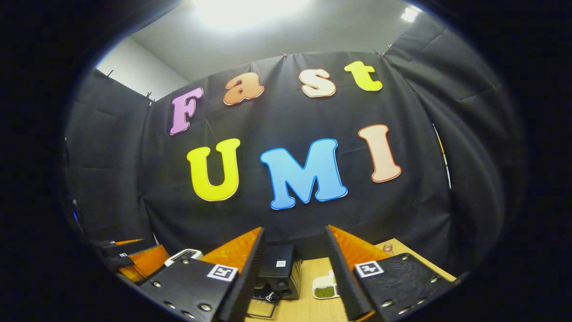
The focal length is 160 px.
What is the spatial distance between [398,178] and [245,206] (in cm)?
74.3

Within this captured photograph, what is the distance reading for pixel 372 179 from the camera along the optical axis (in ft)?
2.033

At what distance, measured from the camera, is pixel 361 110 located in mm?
680

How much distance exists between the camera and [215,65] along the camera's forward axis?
1573mm

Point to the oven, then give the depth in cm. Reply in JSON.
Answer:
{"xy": [280, 272], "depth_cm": 33.4}

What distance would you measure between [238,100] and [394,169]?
89.1 cm

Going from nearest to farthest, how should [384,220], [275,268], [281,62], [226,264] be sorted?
[226,264] → [275,268] → [384,220] → [281,62]

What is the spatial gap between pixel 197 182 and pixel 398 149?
1030mm

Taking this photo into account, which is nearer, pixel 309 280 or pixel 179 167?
pixel 309 280

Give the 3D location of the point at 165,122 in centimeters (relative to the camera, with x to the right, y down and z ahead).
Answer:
(-78.9, -28.6, 74.7)

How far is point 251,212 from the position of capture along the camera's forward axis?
0.651m

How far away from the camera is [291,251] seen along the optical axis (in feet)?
1.516

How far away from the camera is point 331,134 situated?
674mm

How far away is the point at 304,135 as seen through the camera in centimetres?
68.2

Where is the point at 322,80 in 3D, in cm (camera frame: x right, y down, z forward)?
(19.7, -51.1, 73.7)

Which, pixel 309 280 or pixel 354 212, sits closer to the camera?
pixel 309 280

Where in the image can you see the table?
[308, 317]

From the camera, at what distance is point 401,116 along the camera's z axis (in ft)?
2.106

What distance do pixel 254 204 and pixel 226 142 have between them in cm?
35.9
